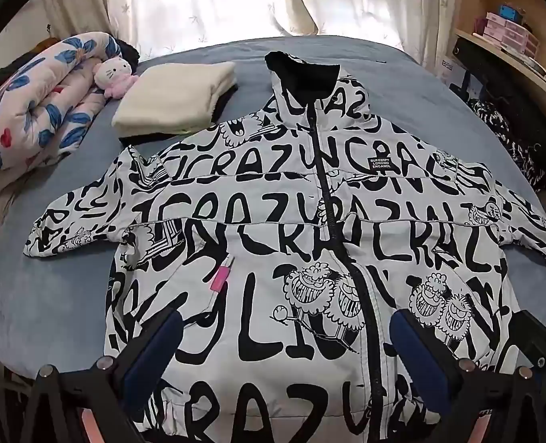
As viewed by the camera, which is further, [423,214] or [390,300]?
[423,214]

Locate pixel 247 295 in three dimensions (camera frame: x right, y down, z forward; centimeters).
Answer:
(-3.0, 8.5, 28.0)

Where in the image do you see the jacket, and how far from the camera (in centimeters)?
[293, 219], 36.5 centimeters

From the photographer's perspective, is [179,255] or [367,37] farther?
[367,37]

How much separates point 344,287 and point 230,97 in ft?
1.940

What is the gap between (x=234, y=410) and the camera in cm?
18.6

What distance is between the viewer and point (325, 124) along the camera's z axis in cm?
49.5

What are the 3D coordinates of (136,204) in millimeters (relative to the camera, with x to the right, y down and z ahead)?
(-226, -32, 373)

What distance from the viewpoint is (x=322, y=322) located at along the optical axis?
228 mm

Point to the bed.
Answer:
[45, 291]

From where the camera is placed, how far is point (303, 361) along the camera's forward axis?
212 millimetres

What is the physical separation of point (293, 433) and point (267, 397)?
0.048 metres

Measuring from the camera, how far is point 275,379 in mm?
205

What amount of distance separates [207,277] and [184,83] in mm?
491

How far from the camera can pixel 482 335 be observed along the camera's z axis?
202mm

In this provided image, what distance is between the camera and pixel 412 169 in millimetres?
406

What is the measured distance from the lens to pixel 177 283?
0.991 ft

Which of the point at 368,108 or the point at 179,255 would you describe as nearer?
the point at 179,255

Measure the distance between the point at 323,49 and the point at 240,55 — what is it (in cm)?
34.9
